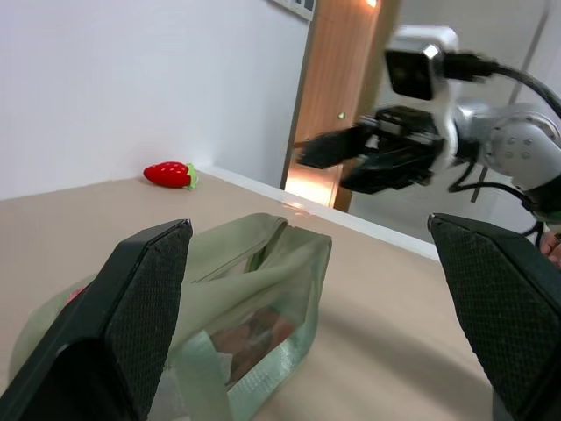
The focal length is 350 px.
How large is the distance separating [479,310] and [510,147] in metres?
0.27

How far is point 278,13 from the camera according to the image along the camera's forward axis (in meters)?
1.02

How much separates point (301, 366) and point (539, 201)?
27.2cm

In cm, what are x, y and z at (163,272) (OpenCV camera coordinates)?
(-2.8, 1.4, 8.0)

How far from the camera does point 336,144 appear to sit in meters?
0.28

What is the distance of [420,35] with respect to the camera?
248 millimetres

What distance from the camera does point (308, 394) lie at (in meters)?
0.32

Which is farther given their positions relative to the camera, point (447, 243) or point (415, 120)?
point (415, 120)

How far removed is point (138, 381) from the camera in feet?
0.21

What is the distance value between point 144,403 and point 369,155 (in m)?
0.25

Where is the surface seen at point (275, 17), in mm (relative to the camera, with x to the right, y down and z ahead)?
(-20, -572, 1014)

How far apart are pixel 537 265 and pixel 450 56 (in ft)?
0.72

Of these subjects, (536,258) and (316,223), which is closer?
(536,258)

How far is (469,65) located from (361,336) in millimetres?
307

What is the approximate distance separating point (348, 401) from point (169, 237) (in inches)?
12.02

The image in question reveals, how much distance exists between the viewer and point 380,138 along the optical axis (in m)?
0.28

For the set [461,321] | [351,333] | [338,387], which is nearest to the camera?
[461,321]

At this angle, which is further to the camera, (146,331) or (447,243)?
(447,243)

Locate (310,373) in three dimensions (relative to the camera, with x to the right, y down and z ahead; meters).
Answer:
(0.029, 0.165, 0.346)

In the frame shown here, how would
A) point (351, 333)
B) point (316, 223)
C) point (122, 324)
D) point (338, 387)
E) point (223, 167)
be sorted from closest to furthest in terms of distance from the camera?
point (122, 324)
point (338, 387)
point (351, 333)
point (316, 223)
point (223, 167)

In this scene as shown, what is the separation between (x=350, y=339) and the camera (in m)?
0.40

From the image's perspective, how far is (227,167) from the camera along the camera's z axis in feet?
3.48

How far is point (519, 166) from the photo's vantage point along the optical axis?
0.29 metres
